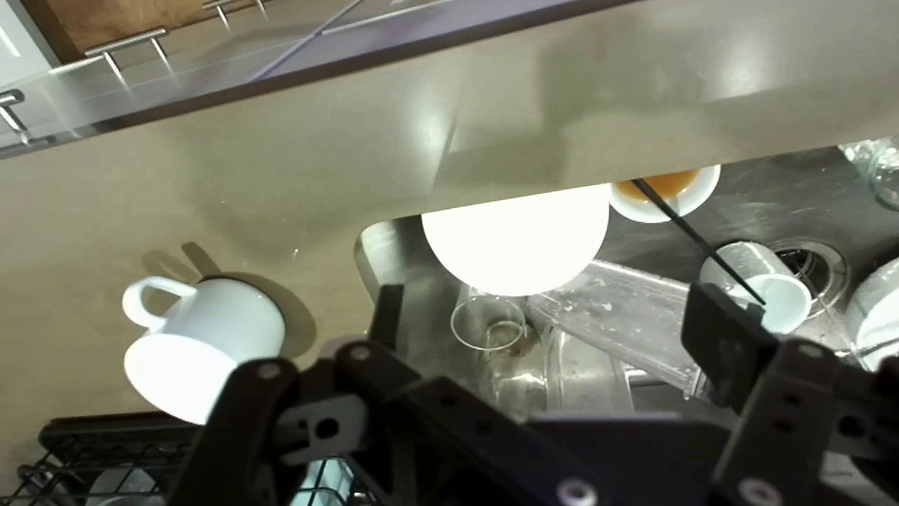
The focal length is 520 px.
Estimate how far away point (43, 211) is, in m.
0.36
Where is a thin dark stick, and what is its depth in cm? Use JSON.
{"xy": [697, 239], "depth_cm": 44.9}
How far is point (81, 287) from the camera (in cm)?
40.7
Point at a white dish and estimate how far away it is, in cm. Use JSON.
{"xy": [513, 244], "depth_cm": 46.5}
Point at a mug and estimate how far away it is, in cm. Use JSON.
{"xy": [220, 329], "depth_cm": 33.6}
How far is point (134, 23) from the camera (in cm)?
121.2
